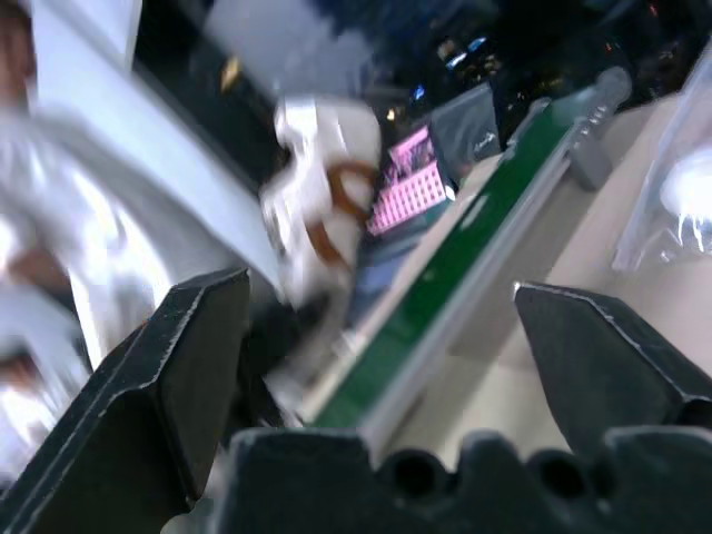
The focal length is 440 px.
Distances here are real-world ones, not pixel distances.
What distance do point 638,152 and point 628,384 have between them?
48.8 centimetres

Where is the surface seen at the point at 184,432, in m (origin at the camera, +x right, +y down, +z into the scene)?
(-0.025, 0.025, 0.065)

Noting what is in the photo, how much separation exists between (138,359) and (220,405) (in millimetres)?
23

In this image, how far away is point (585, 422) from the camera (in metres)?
0.078

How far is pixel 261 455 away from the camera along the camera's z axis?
48mm

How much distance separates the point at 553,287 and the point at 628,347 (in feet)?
0.080

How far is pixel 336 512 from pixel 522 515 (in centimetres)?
1.9

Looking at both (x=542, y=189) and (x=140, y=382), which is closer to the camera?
(x=140, y=382)

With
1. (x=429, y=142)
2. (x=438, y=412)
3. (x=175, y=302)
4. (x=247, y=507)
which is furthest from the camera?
(x=429, y=142)

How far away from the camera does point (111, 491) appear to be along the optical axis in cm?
5.7

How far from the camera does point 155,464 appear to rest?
64mm

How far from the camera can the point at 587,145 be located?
1.505 feet

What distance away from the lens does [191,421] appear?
67mm

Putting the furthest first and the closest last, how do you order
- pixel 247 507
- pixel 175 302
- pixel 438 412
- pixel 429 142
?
pixel 429 142 → pixel 438 412 → pixel 175 302 → pixel 247 507

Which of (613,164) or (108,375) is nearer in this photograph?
(108,375)

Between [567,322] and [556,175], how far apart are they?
40.6 centimetres

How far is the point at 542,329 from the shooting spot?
0.094 meters

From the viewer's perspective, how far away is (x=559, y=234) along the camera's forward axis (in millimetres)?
455

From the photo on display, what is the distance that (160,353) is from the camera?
63mm

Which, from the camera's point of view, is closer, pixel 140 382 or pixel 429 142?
pixel 140 382

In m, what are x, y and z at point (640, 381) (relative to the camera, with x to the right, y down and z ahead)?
(0.044, 0.018, 0.066)

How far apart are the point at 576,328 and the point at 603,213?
41.0 cm

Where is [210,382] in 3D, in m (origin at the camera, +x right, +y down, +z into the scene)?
(-0.024, 0.020, 0.075)
